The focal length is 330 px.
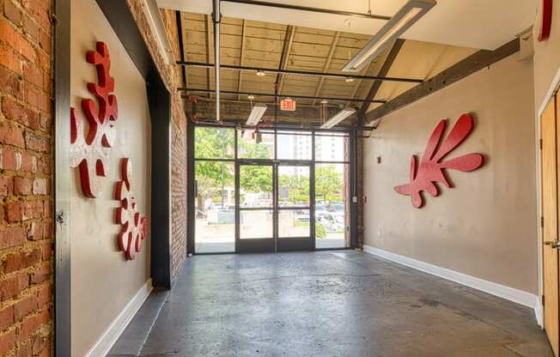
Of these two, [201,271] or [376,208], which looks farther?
[376,208]

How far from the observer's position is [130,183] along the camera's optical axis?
3.62 meters

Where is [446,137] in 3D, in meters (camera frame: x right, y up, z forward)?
(2.83, 0.69, 5.60)

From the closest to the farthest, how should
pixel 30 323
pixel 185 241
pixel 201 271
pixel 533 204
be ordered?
pixel 30 323, pixel 533 204, pixel 201 271, pixel 185 241

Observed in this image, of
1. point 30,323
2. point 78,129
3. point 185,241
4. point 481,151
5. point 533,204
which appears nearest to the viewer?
point 30,323

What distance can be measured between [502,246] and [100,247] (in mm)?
4926

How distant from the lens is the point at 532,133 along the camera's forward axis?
416 centimetres

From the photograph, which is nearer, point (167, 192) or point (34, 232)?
point (34, 232)

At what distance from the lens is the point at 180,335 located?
130 inches

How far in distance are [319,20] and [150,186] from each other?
3180 mm

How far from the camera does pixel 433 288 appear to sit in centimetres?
497

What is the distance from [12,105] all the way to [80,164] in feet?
3.87

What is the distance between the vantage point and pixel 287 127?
27.6 feet

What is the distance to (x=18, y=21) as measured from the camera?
128 centimetres

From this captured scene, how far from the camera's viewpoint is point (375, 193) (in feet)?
26.7

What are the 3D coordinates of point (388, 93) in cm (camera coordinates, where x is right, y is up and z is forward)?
(249, 195, 753)

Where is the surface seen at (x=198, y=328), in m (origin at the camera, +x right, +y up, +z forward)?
(-0.86, -1.59, 3.48)

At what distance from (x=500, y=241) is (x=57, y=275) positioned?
5.12 metres

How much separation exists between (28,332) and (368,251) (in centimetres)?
783

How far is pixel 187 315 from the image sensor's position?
3.84 meters

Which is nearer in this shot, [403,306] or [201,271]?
[403,306]

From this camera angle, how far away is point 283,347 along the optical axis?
3.05 metres

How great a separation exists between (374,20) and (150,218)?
3.97 m
